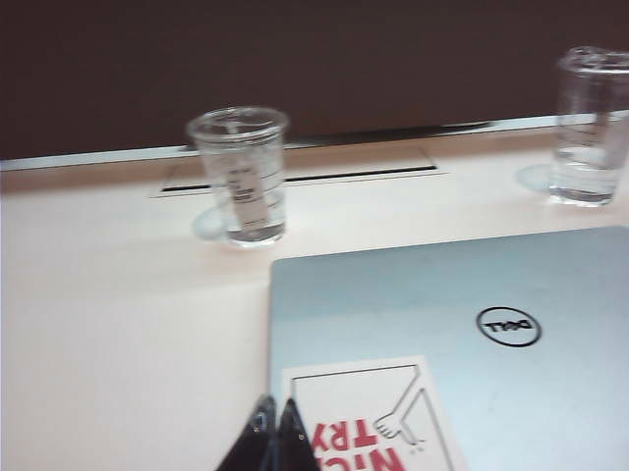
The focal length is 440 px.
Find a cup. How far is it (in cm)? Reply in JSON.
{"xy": [239, 139], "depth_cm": 39.1}
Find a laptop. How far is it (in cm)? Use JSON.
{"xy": [516, 319], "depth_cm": 30.9}
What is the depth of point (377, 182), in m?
0.582
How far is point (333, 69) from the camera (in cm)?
64.2
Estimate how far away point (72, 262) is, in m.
0.451
